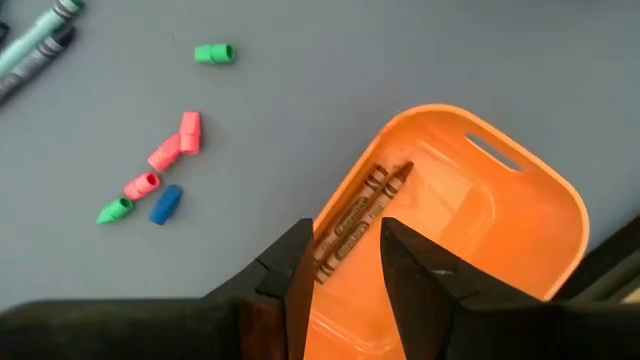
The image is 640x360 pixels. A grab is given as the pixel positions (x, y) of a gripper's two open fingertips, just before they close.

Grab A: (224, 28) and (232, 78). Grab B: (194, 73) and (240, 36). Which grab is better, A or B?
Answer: A

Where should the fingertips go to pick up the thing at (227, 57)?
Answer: [[214, 27], [215, 83]]

